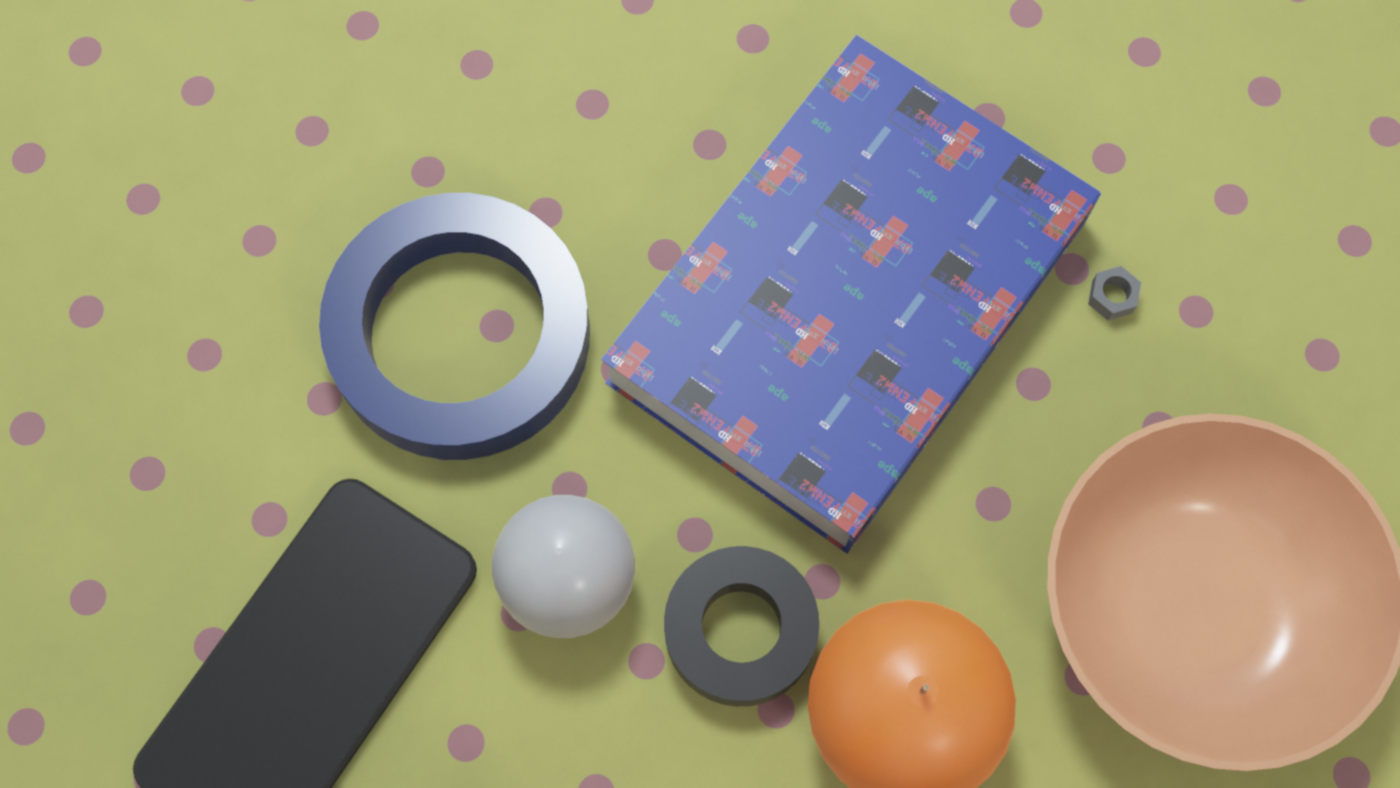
The estimated depth of point [171, 717] from the camera is 71.0 cm.
The vector from the bowl located at [1227, 592] to the book located at [849, 291] has a length of 19.8 cm.
Measured from the camera, the bowl located at [1227, 592] is 73.0 cm away.
As far as I can tell, the nut located at [1121, 281] is 76.8 cm from the camera.
The estimated depth of the book located at [849, 291] from the camera is 73.7 cm.
Point [1124, 475] has a depth from the camera of 72.1 cm.
The depth of point [36, 255] is 77.6 cm.
